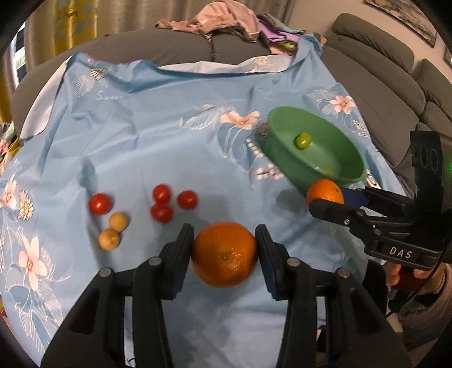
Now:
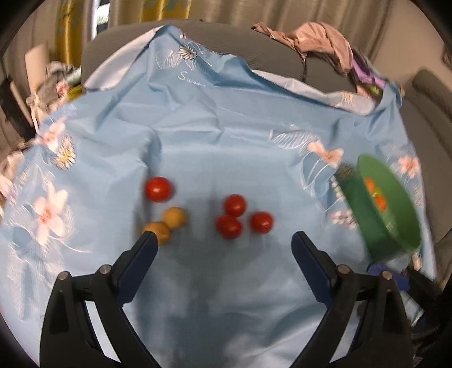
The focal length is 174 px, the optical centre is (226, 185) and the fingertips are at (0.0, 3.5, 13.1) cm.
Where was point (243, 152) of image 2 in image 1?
[161, 146]
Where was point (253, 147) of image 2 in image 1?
[169, 138]
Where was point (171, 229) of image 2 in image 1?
[117, 231]
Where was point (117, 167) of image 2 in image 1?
[65, 199]
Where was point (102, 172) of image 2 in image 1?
[56, 208]
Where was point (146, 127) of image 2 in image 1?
[78, 156]
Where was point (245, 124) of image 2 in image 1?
[159, 120]
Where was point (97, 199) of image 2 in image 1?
[60, 232]
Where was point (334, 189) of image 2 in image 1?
[251, 148]
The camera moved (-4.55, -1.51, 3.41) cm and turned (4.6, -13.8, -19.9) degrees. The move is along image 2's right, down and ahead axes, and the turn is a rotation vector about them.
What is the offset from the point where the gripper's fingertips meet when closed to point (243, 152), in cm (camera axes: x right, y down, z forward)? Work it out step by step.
Match in image 1: (161, 146)
Lens distortion: too large to triangulate
Depth by eye ≈ 27.3 cm
Right of the camera = (x − centre x) × depth ÷ focal length = (243 − 226) × 27.3 ÷ 174 = 2.7 cm
Down from the camera = (y − centre y) × depth ÷ focal length = (152 − 185) × 27.3 ÷ 174 = -5.2 cm
Offset = (right, down, depth) − fingertips = (2.7, -5.2, 27.3) − (0.0, 3.5, 13.1) = (2.7, -8.7, 14.2) cm
Between the fingers? no
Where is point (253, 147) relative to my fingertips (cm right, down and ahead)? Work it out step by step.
Match in image 1: (169, 138)
Lens distortion: too large to triangulate
Depth by eye ≈ 27.6 cm
Right of the camera ≈ 4.4 cm
Down from the camera ≈ -6.2 cm
Offset = (right, down, depth) − fingertips = (4.4, -6.2, 27.6) − (0.0, 3.5, 13.1) = (4.4, -9.7, 14.5) cm
Between the fingers? no
